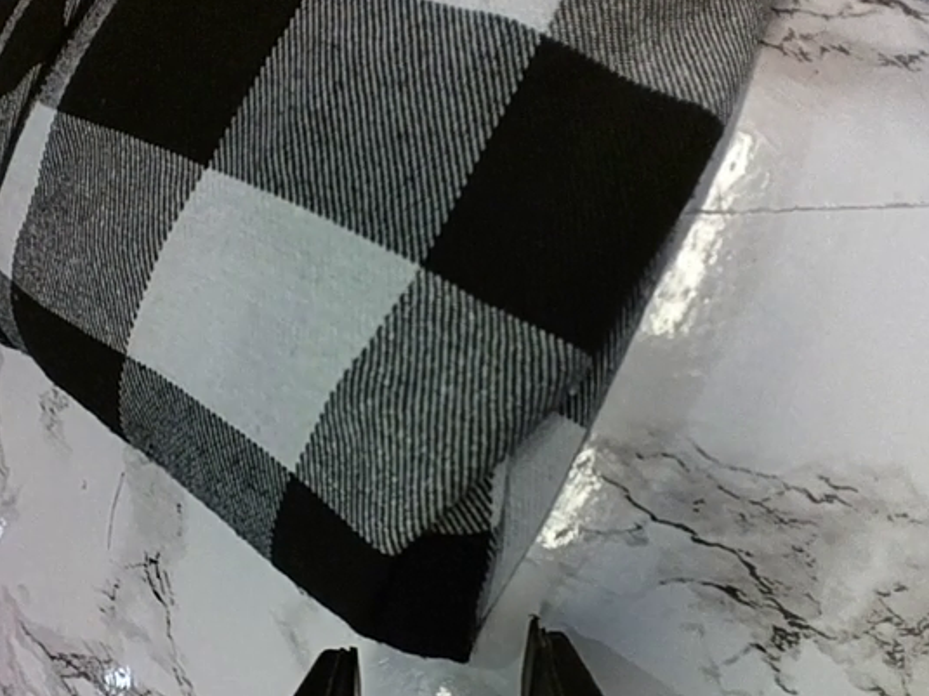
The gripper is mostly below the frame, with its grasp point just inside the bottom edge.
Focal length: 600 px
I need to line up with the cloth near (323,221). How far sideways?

Left by 0.6 inches

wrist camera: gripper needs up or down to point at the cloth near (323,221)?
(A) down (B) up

(B) up

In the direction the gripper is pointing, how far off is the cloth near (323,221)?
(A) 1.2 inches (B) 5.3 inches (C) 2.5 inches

(A) 1.2 inches

